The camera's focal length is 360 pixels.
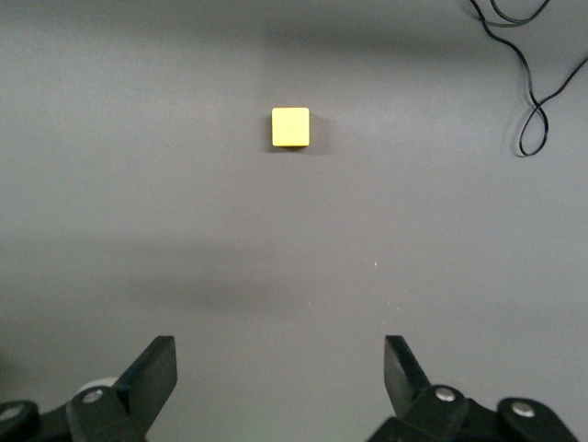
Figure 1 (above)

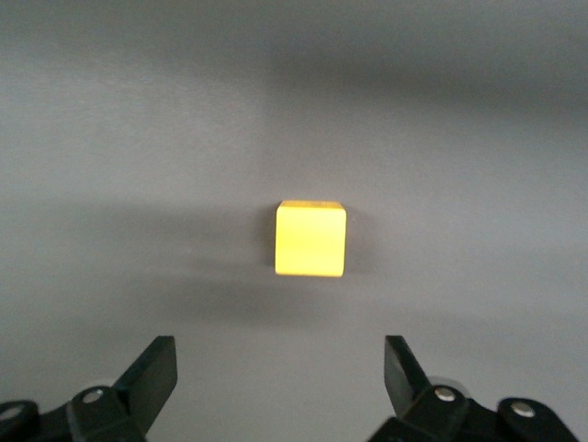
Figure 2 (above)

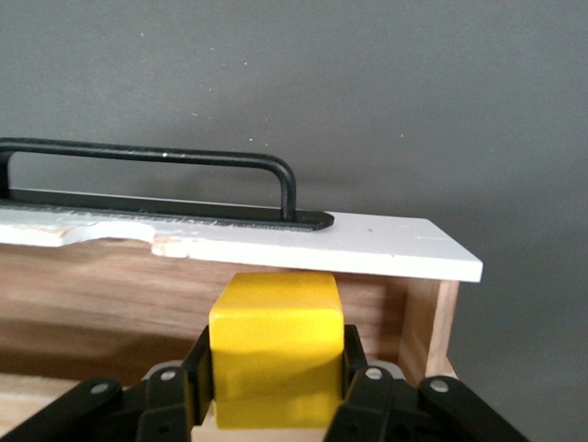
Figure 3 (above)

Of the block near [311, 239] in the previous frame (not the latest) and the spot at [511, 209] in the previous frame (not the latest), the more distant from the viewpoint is the spot at [511, 209] in the previous frame (not the latest).
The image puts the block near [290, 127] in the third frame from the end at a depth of 48.2 cm.
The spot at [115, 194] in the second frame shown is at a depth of 30.4 cm.
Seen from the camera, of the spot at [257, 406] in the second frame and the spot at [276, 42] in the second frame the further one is the spot at [257, 406] in the second frame.
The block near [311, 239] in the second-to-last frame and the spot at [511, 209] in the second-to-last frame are 17.8 cm apart.
